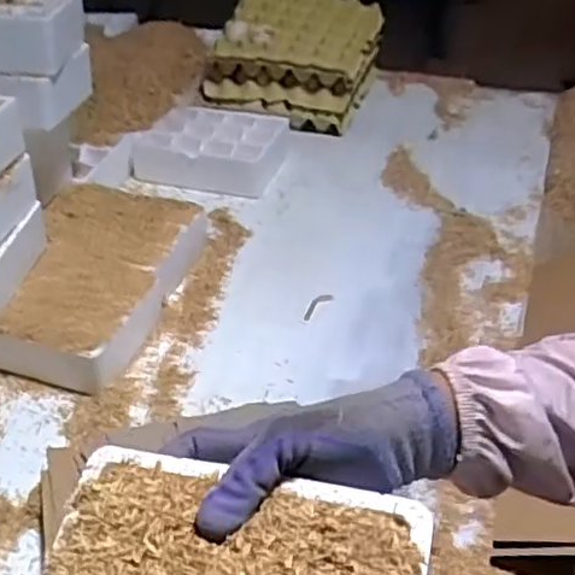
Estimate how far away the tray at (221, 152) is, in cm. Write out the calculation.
Edge pixels: (132, 140), (284, 160)
True size: about 28.4 cm
Size in the image = sqrt((284 - 132)^2 + (160 - 140)^2) = 153 px
Focal length: about 730 px
Distance = focal length * true size / size in the image = 730 * 28.4 / 153 = 135.5 cm
